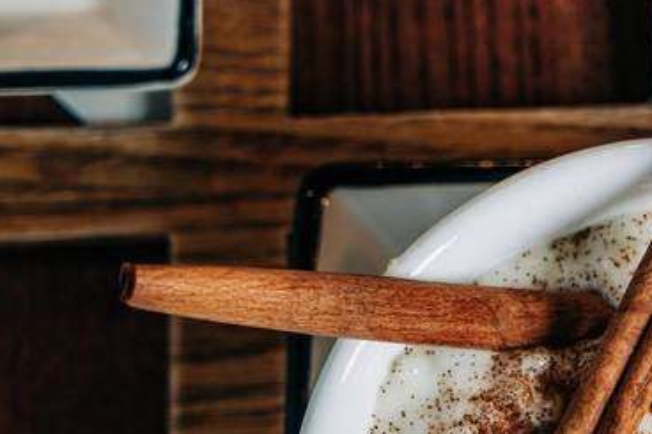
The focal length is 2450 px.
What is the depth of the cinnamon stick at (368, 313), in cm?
39.5
